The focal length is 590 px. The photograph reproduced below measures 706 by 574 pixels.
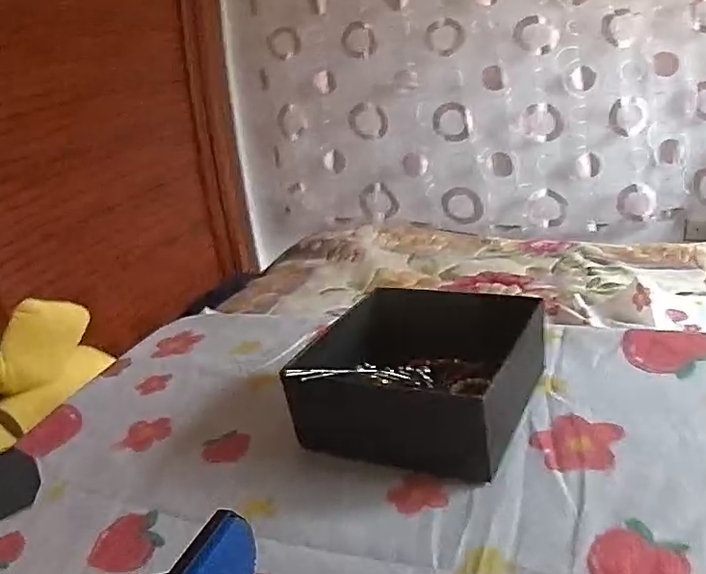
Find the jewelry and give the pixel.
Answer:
(431, 370)

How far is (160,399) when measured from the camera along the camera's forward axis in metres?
0.464

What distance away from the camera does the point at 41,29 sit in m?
0.915

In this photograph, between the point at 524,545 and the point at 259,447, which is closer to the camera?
the point at 524,545

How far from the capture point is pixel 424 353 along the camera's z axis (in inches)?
16.93

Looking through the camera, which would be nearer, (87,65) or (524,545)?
(524,545)

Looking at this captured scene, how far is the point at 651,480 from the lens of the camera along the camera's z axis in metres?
0.275

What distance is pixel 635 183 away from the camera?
76.84 inches

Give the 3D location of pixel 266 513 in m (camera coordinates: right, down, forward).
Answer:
(-0.053, 0.124, 0.315)

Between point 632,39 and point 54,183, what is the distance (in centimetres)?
180.1

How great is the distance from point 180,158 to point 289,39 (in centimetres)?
111.1

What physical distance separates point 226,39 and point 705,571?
2.508 meters

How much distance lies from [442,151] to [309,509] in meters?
2.001

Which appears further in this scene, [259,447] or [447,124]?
[447,124]

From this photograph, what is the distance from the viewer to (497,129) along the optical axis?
2071 millimetres

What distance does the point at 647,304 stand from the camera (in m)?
0.972

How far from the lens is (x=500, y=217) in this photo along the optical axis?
2189mm

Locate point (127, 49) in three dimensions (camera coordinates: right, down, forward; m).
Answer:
(-0.506, -0.507, 1.142)
